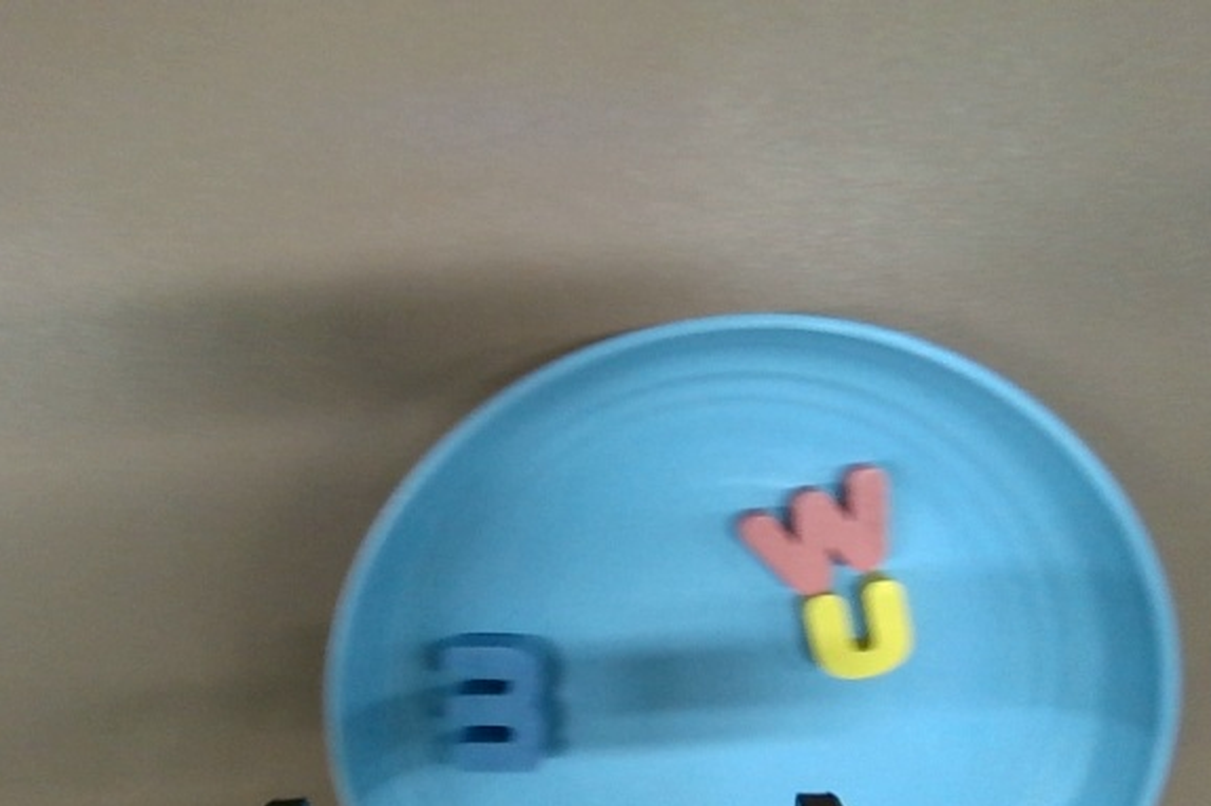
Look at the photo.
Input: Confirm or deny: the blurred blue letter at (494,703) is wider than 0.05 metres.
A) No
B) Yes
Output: A
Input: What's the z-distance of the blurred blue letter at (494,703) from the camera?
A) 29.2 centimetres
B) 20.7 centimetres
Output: B
